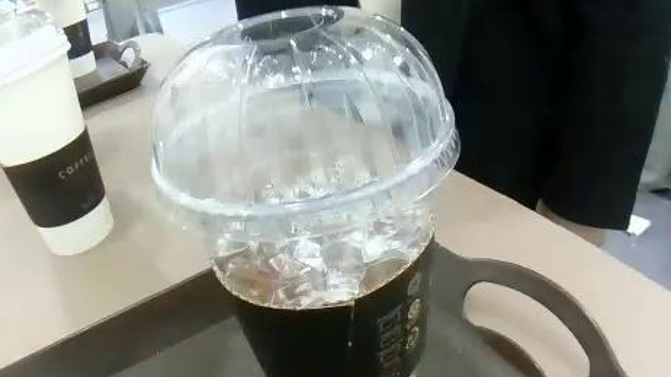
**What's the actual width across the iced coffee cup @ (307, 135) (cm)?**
7.9cm

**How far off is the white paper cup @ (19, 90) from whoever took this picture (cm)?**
30.7cm

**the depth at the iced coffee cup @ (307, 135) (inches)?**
4.9in

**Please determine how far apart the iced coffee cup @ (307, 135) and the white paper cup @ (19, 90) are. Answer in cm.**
27.3cm

